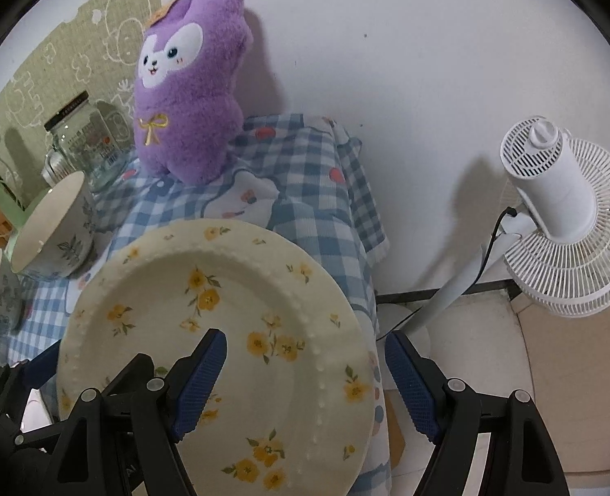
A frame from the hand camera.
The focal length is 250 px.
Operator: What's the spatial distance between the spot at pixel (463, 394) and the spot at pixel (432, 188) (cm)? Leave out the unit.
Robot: 43.2
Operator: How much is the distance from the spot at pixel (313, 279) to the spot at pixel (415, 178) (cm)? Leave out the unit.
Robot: 35.7
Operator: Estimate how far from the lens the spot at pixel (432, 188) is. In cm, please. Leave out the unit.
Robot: 41.7
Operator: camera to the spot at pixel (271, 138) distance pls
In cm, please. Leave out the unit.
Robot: 26.6
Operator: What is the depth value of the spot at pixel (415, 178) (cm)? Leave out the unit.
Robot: 40.0
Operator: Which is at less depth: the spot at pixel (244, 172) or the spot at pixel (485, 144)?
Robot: spot at pixel (244, 172)
